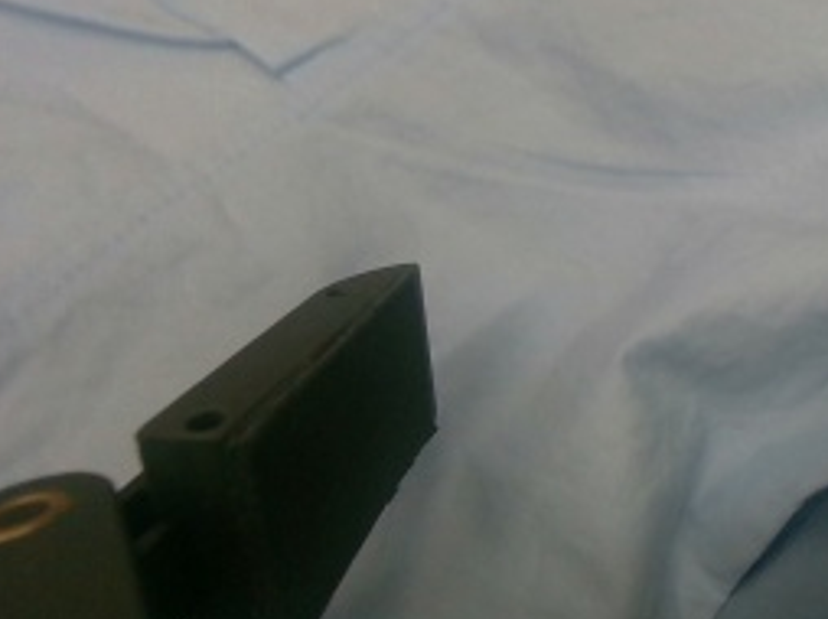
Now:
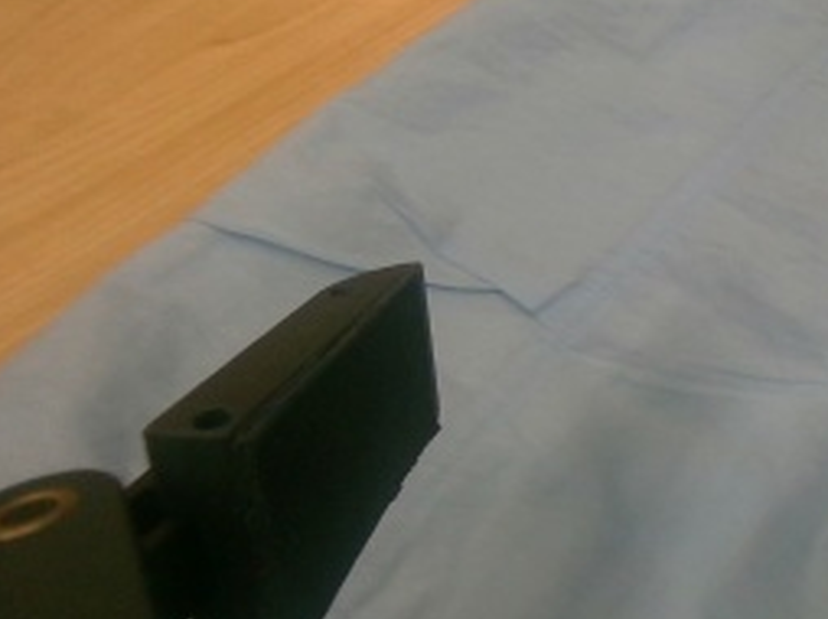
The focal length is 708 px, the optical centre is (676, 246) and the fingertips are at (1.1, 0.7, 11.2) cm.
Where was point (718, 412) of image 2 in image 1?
[525, 207]
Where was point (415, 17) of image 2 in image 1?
out of view
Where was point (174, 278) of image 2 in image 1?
out of view
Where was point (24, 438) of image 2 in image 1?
out of view
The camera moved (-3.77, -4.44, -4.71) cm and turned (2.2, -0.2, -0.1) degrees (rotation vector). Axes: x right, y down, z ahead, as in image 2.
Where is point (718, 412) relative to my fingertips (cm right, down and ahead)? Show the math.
Match in image 1: (525, 207)
Lens distortion: small
Without the rotation = (525, 207) rotated by (-2.2, 0.2, 0.1) degrees = (528, 234)
Shift in x = 528 − 718 = -190 px
Pixels from centre = 528 − 676 = -148 px
Depth = (focal length × move right − pixels from centre × move ahead) / shift = (708 × (-3.77) − (-148) × (-4.71)) / (-190) = (-2669.16 − 697.08) / (-190) = -3366.24 / (-190) = 17.7 cm
Right of the camera = (x − centre x) × depth / focal length = (718 − 676) × 17.7 / 708 = 1.1 cm
Down from the camera = (y − centre y) × depth / focal length = (412 − 246) × 17.7 / 708 = 4.1 cm
Offset = (right, down, depth) − fingertips = (1.1, 4.1, 17.7) − (1.1, 0.7, 11.2) = (0.0, 3.4, 6.5) cm
Is that point where the fingertips would close? no
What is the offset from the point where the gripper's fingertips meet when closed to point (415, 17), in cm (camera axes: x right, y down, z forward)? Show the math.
Match in image 1: out of view, so can't triangulate
Depth ≈ 21.9 cm
Right of the camera = (x − centre x) × depth / focal length = (415 − 676) × 21.9 / 708 = -8.1 cm
Down from the camera = (y − centre y) × depth / focal length = (17 − 246) × 21.9 / 708 = -7.1 cm
Offset = (right, down, depth) − fingertips = (-8.1, -7.1, 21.9) − (1.1, 0.7, 11.2) = (-9.2, -7.8, 10.7) cm
Is that point where the fingertips would close? no
